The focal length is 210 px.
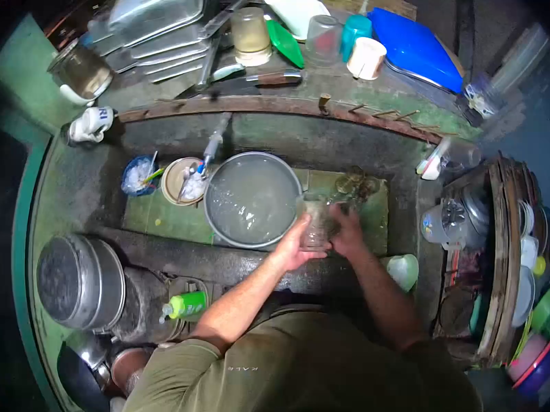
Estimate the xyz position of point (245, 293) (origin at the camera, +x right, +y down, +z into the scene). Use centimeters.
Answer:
(-6.0, 17.6, 39.9)

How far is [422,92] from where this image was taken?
41.6 centimetres

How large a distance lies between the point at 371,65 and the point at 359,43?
0.061 m

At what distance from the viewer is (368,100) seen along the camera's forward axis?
1.571 ft

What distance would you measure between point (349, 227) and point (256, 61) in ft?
1.451

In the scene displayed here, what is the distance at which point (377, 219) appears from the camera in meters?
0.933

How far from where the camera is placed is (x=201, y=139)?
0.771m

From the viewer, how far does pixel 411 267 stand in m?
0.600

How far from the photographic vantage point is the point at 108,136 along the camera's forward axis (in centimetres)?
77.1

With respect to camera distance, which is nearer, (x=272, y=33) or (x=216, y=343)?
(x=216, y=343)

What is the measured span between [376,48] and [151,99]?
2.098 feet

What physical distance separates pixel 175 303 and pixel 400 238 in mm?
912

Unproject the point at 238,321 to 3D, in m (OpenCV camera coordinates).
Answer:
(-0.072, 0.224, 0.364)

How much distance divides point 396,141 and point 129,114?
96.1cm

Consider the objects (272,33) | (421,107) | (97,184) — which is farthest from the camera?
(97,184)

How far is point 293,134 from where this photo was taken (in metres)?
0.726

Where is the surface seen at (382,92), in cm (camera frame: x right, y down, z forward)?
(27.6, -30.1, 43.8)

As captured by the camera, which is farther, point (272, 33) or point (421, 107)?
point (421, 107)

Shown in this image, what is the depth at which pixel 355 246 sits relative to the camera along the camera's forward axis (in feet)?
1.429

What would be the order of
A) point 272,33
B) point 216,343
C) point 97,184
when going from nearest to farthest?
point 216,343
point 272,33
point 97,184

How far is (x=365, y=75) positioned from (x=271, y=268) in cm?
50.8

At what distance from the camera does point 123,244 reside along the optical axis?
2.370ft
